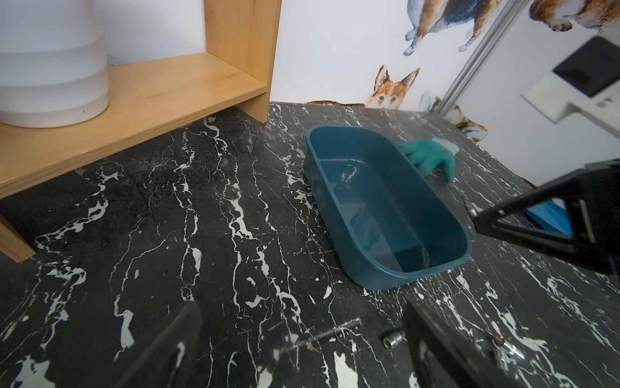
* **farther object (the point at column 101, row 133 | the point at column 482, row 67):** the point at column 482, row 67
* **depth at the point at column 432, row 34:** 56.6 centimetres
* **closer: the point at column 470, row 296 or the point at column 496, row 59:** the point at column 470, row 296
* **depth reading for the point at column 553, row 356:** 25.9 centimetres
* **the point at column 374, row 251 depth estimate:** 29.1 centimetres
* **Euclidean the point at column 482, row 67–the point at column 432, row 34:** 23.9 centimetres
